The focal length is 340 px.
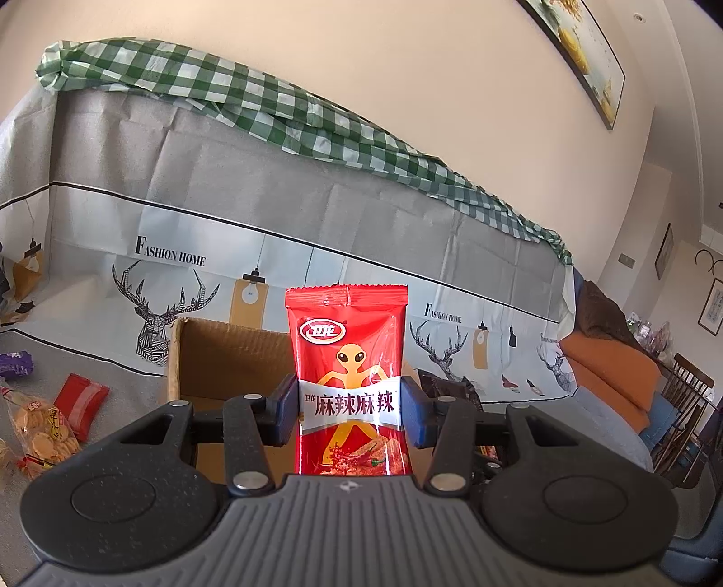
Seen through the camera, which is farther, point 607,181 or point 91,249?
point 607,181

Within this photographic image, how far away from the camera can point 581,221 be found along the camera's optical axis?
131.2 centimetres

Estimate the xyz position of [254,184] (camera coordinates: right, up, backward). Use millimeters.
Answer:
(-165, 200, -532)

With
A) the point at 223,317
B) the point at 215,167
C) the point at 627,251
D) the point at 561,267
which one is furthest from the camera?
the point at 627,251

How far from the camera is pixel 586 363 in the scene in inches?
41.09

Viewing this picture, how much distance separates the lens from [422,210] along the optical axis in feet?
2.362

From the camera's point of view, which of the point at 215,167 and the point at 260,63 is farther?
the point at 260,63

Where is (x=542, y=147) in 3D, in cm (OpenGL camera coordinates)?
(70.9, 57.2, -100.3)

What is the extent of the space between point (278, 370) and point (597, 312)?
1.351 meters

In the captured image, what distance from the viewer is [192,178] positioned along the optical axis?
0.480m

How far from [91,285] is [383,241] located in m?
0.560

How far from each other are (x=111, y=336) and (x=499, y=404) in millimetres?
800

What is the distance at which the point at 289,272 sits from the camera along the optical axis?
0.602 metres

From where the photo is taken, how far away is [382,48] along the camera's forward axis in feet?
2.132

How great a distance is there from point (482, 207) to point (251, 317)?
0.637 m

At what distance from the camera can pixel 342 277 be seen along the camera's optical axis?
2.161 feet

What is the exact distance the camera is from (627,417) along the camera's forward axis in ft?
2.658

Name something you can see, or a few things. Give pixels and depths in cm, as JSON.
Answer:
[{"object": "red snack packet", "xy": [348, 384], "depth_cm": 14.6}]
